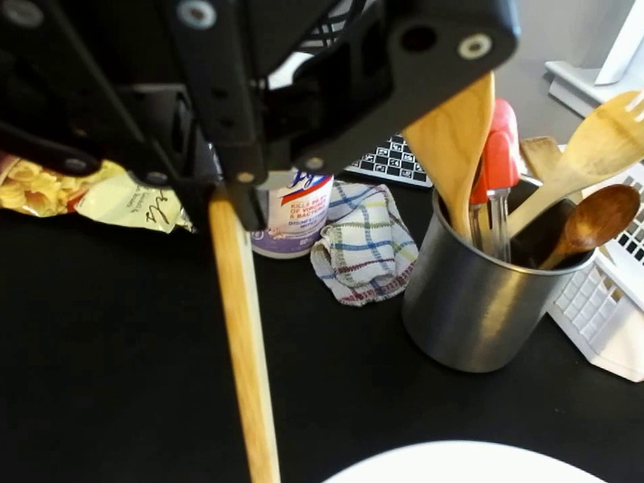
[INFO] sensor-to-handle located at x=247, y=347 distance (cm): 16.7
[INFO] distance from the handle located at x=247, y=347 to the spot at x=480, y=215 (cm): 35.5
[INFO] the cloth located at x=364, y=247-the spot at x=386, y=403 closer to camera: spot at x=386, y=403
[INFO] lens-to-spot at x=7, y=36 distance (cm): 7.3
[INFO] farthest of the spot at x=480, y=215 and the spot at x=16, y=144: spot at x=480, y=215
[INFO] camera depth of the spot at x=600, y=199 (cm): 39.7
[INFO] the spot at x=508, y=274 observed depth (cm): 39.2
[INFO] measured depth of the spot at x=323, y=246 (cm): 57.8
